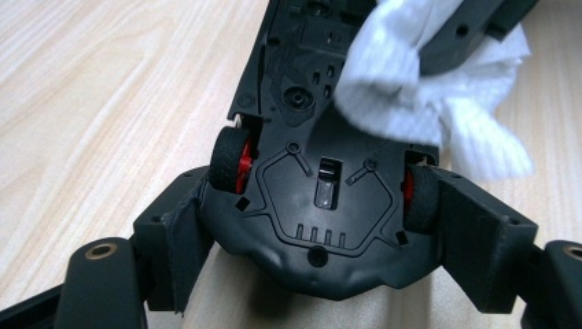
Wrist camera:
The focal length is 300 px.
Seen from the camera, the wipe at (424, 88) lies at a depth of 8.9 cm.
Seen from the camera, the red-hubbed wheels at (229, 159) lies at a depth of 7.7 cm.
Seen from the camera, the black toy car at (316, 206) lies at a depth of 7.6 cm.
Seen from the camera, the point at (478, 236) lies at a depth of 6.5 cm.
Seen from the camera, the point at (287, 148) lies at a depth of 8.1 cm.
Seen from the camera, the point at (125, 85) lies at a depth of 14.9 cm.
